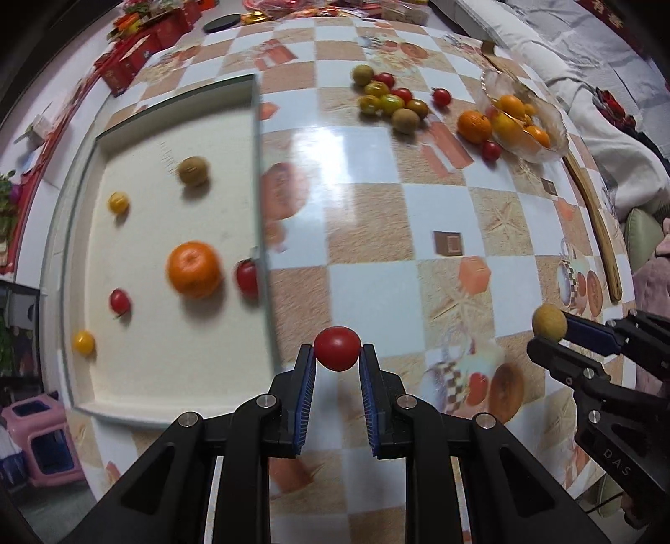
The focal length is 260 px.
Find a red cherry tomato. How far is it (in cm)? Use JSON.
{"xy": [337, 348], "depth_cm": 11.5}
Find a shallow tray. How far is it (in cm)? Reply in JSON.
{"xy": [263, 235], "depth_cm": 17.6}
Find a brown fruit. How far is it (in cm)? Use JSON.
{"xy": [193, 170], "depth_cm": 16.6}
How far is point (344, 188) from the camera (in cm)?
19.5
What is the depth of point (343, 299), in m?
0.180
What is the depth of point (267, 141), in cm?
20.2
